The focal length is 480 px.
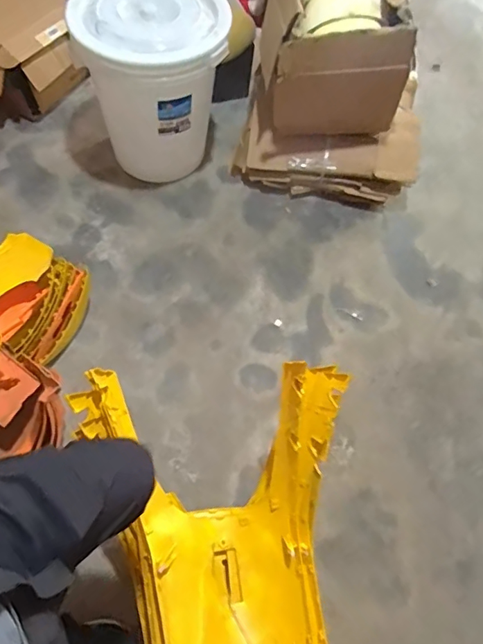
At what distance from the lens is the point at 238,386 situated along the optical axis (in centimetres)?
139.8

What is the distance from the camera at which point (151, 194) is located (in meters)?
1.621

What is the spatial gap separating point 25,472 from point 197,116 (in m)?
1.258

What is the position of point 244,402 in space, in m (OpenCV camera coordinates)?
(0.009, 0.229, 1.379)

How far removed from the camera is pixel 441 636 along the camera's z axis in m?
1.138

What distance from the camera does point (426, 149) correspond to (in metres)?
1.820

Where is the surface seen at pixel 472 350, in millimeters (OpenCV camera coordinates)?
(677, 81, 1435)

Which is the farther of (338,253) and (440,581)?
(338,253)

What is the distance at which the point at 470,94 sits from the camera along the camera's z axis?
2.043 m

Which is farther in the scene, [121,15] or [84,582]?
[121,15]

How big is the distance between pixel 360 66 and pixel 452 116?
0.858 metres

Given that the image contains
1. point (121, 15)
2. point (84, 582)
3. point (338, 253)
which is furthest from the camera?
point (338, 253)

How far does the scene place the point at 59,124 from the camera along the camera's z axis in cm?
177.2

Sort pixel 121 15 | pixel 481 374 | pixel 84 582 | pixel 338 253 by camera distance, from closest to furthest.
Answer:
pixel 84 582, pixel 121 15, pixel 481 374, pixel 338 253

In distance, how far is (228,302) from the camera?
1500 millimetres

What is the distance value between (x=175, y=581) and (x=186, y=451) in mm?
385

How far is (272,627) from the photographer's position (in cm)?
98.4

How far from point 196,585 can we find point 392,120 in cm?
139.9

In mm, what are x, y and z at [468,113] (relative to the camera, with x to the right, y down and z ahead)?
(950, -872, 1989)

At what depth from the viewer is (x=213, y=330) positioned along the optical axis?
4.770ft

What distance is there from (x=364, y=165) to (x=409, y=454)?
36.16 inches

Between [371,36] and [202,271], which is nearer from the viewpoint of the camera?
[371,36]

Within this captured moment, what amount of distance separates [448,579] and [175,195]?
1.379 meters
